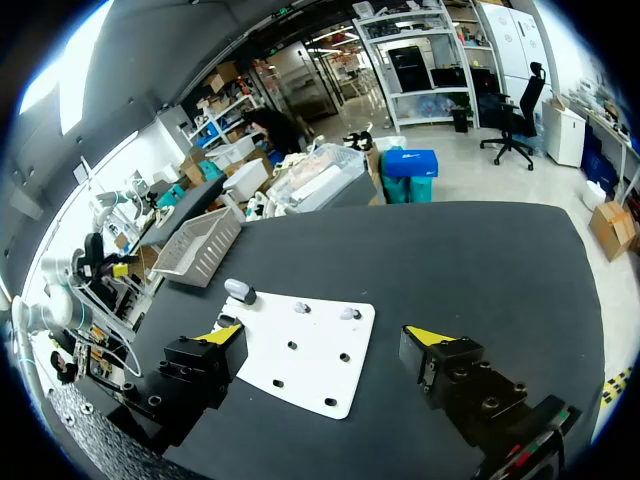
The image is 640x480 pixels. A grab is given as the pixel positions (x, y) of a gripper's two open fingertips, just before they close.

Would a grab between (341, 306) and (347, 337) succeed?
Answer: Yes

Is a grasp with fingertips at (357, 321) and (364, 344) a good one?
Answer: No

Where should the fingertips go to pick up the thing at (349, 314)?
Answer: [[338, 324], [365, 312]]

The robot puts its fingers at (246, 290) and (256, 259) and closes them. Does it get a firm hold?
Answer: No

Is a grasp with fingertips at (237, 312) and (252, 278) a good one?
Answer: Yes

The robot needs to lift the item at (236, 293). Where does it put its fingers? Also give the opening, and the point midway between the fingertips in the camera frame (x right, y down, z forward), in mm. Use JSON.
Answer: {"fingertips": [[238, 306], [247, 283]], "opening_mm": 47, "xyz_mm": [-144, 78, 350]}

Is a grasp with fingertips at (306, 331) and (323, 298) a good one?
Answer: No

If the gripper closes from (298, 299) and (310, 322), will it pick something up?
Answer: Yes

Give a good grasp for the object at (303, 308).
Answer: [[299, 321], [308, 300]]

